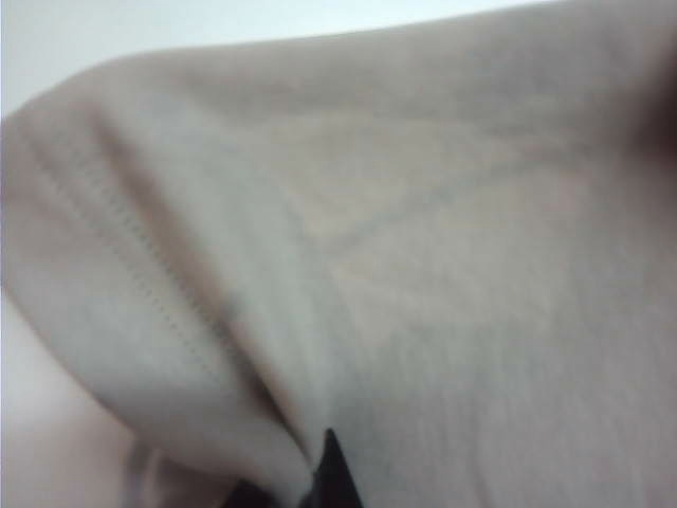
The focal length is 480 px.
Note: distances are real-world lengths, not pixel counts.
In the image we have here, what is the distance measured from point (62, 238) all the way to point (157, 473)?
58 mm

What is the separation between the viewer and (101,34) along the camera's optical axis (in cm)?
10.7

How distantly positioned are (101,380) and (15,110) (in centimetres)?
6.3

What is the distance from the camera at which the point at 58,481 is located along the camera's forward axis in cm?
11.2

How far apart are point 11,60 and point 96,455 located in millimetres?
91

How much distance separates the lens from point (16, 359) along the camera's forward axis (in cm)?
10.9

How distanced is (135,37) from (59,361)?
0.074 metres

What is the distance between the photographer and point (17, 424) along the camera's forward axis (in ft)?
0.362

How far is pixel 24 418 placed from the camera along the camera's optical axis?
0.362 feet

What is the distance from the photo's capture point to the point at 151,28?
0.108 metres

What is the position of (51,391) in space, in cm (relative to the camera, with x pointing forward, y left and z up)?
(11.0, 6.8, -3.1)

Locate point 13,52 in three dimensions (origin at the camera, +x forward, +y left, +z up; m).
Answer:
(0.106, 0.074, 0.045)

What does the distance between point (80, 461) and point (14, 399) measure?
0.068 ft

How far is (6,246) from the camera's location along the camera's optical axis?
109 millimetres

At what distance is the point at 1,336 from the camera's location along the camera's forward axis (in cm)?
10.9

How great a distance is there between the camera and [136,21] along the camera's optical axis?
0.108 m

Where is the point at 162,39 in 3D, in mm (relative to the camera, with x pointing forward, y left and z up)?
(108, 41, 48)
